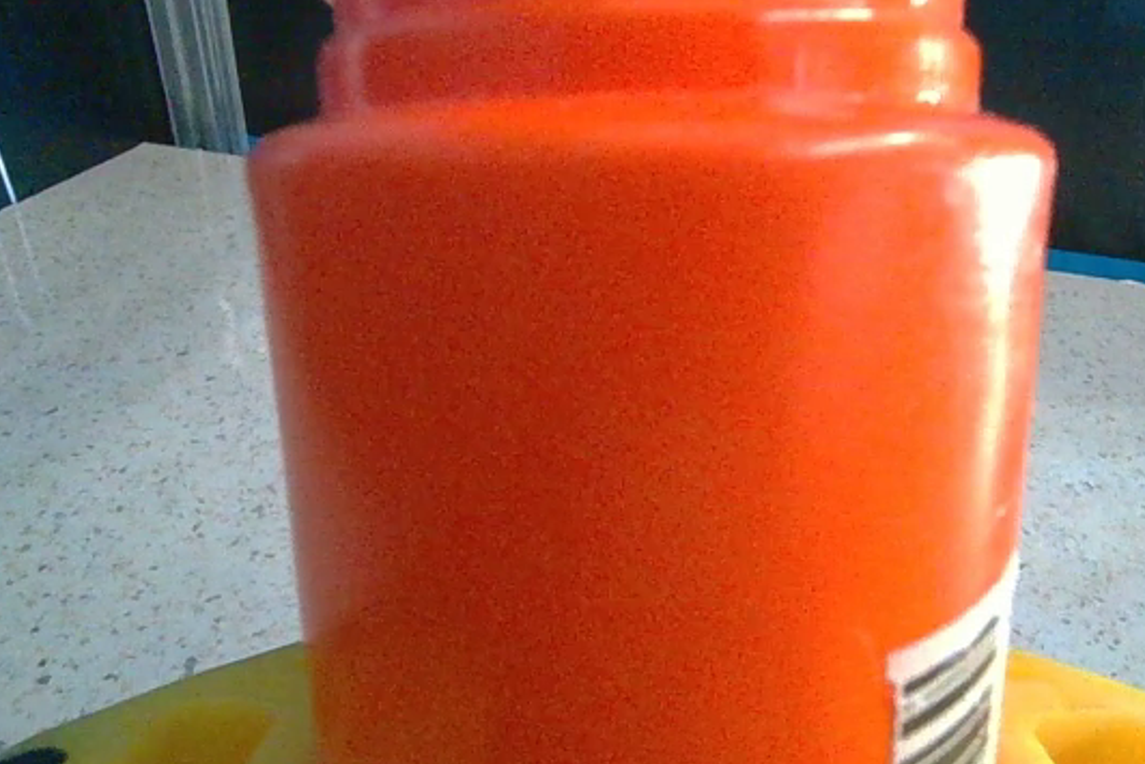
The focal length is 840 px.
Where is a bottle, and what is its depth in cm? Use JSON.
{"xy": [651, 227], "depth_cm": 4.4}
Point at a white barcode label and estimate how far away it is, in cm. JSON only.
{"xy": [948, 676], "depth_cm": 5.5}
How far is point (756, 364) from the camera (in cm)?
4.6
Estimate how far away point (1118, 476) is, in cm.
36.6
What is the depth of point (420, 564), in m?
0.051
